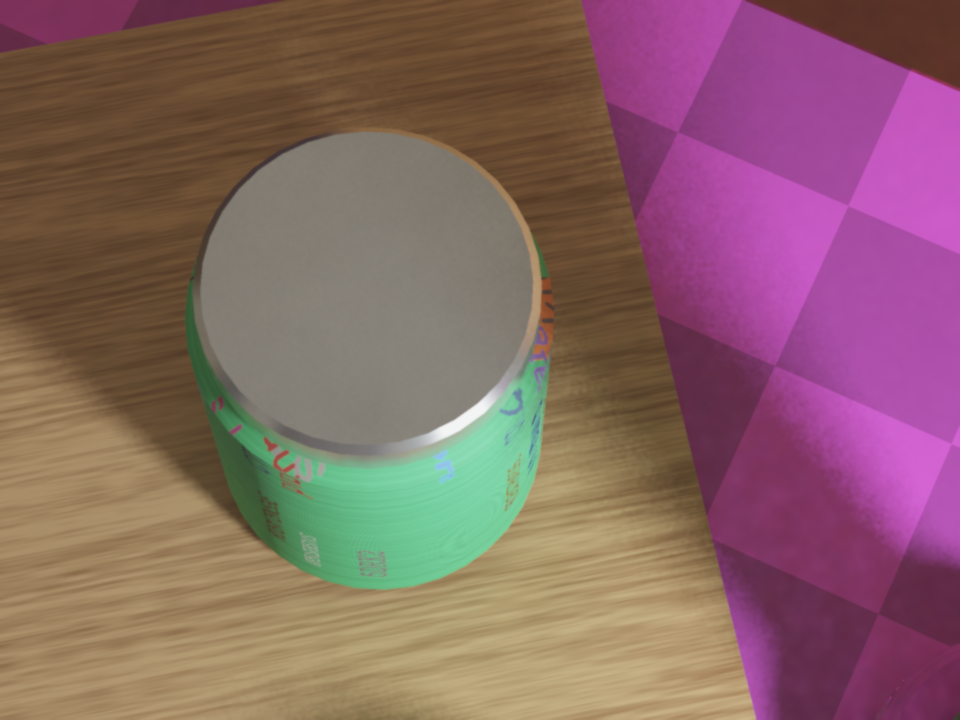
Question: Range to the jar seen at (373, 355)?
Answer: 0.607 m.

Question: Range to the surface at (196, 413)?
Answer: 0.734 m.

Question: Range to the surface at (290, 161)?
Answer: 0.622 m.

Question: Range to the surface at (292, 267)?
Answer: 0.613 m.

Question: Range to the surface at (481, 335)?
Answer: 0.608 m.

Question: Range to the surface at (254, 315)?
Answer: 0.610 m.

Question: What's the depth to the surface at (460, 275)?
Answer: 0.613 m.

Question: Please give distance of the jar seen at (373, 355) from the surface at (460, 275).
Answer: 0.028 m.

